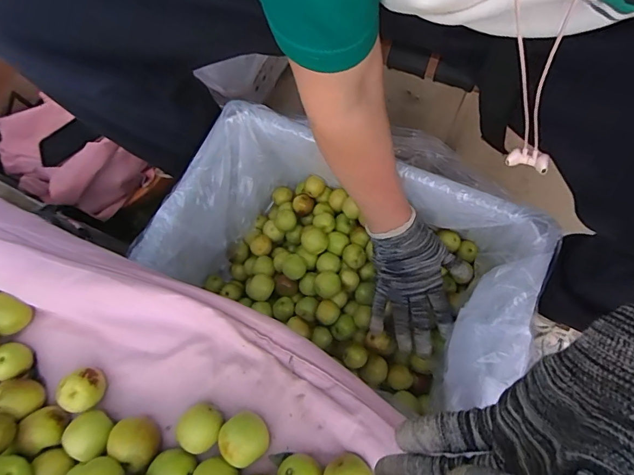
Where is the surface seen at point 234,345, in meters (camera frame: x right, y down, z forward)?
(-0.065, 0.084, 0.330)

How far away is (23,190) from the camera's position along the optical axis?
66.0 cm

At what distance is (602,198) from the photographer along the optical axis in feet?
1.141

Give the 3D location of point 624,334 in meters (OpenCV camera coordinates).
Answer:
(0.101, 0.032, 0.136)

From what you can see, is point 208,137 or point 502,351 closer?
point 502,351

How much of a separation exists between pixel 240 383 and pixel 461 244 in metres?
0.362

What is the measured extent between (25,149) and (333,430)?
690mm

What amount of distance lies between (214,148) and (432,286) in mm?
314

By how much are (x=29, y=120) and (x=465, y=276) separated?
0.725m

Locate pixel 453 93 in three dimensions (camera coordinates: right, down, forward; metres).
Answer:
(0.245, -0.259, 0.747)

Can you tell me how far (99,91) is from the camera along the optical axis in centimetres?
35.7

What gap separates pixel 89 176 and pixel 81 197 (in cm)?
3.9

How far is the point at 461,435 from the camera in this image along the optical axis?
0.195 meters

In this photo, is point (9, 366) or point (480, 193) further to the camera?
point (480, 193)

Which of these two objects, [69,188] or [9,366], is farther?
[69,188]

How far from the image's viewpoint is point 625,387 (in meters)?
0.122

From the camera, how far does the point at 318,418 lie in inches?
11.85

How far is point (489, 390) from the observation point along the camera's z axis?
39.8cm

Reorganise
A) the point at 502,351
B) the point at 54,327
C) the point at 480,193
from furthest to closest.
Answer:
the point at 480,193, the point at 502,351, the point at 54,327

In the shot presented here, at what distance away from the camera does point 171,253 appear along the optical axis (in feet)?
1.679

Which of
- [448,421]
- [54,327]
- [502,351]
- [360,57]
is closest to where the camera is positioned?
[448,421]

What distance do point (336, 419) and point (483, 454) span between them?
0.402 ft

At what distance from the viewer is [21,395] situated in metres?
0.317
